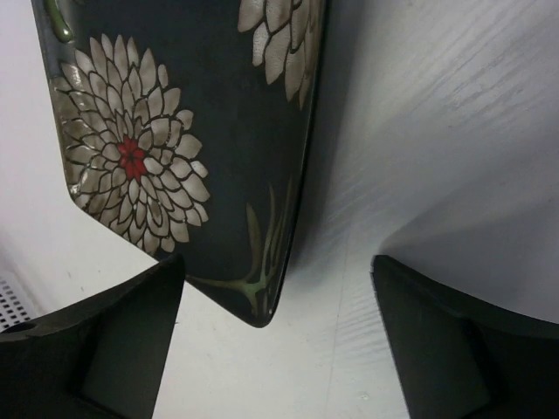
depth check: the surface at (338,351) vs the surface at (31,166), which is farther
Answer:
The surface at (31,166)
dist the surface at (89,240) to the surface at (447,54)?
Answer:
34.2cm
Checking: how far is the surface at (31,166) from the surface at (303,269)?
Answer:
34.8cm
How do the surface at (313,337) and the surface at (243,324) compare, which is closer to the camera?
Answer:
The surface at (313,337)
